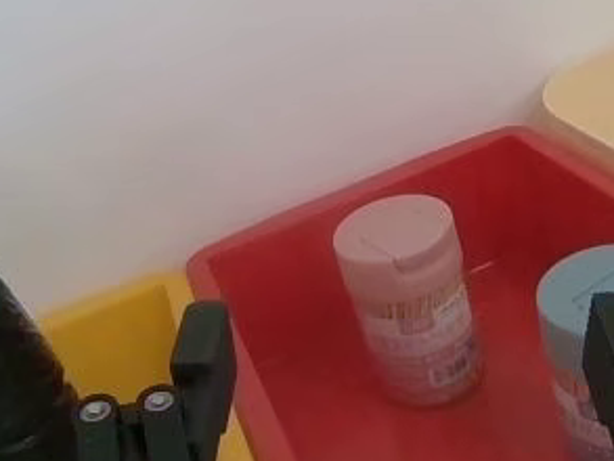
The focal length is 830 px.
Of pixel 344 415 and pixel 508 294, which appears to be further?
pixel 508 294

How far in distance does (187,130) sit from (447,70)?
0.458 ft

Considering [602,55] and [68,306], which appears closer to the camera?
[68,306]

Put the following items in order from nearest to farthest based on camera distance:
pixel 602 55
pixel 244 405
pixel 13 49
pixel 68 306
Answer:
pixel 244 405 < pixel 13 49 < pixel 68 306 < pixel 602 55

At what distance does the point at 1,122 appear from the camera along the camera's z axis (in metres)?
0.36

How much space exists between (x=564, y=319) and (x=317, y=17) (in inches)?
7.89

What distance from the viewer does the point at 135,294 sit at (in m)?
0.38

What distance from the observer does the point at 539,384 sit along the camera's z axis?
14.31 inches

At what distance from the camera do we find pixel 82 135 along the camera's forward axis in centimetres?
37.4

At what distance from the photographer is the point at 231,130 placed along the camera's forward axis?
1.307 ft

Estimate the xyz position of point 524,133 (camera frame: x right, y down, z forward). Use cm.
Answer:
(11.2, -5.0, 41.7)

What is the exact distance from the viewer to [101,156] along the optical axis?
38.0cm

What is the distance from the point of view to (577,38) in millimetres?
453

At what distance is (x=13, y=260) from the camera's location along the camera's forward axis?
0.38 m

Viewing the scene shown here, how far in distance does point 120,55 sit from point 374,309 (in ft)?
0.51

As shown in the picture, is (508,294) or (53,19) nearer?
(53,19)

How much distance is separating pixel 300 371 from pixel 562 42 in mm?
231

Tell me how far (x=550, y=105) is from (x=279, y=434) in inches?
9.58

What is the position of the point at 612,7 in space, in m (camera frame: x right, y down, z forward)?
(0.173, -0.126, 0.454)

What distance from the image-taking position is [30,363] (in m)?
0.20

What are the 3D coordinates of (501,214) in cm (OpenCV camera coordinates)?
(10.4, -0.8, 43.2)

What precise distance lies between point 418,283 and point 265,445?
0.313 feet

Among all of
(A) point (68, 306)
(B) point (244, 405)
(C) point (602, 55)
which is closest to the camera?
(B) point (244, 405)
